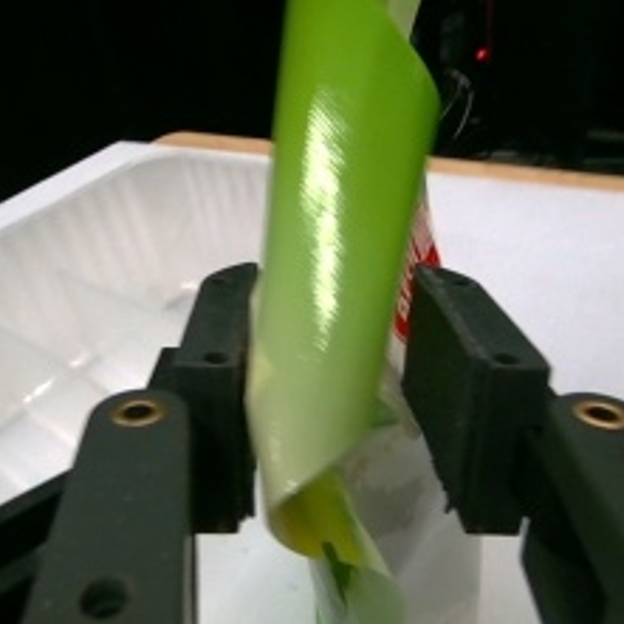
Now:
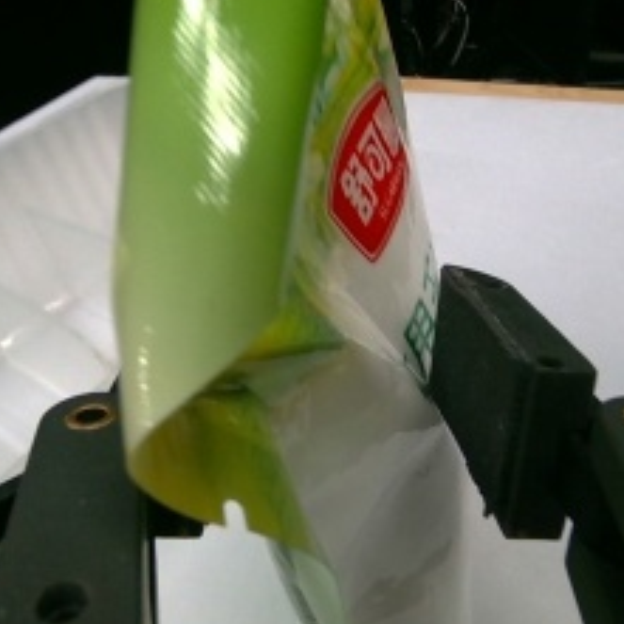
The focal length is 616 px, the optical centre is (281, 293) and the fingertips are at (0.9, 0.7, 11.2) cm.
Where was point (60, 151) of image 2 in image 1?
[92, 217]
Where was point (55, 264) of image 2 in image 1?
[80, 323]
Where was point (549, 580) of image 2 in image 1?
out of view
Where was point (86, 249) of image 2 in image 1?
[110, 311]
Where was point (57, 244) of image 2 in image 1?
[84, 305]
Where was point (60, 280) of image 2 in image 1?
[84, 339]
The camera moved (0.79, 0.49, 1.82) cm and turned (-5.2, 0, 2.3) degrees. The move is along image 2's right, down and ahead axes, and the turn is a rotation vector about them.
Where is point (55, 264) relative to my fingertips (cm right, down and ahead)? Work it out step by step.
In image 1: (80, 323)
Lens distortion: small, but the shift is too small to rely on once the turn is undone
Estimated depth ~ 32.8 cm
Right of the camera = (x - centre x) * depth / focal length = (55 - 281) * 32.8 / 616 = -12.0 cm
Down from the camera = (y - centre y) * depth / focal length = (264 - 293) * 32.8 / 616 = -1.5 cm
Offset = (right, down, depth) - fingertips = (-12.0, -1.5, 32.8) - (0.9, 0.7, 11.2) = (-12.9, -2.2, 21.6) cm
Between the fingers? no
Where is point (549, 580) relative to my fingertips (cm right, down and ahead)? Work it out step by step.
In image 1: out of view, so can't triangulate
Estimated depth ~ 18.2 cm
Right of the camera = (x - centre x) * depth / focal length = (549 - 281) * 18.2 / 616 = 7.9 cm
Down from the camera = (y - centre y) * depth / focal length = (580 - 293) * 18.2 / 616 = 8.5 cm
Offset = (right, down, depth) - fingertips = (7.9, 8.5, 18.2) - (0.9, 0.7, 11.2) = (7.0, 7.8, 7.0) cm
Between the fingers? no
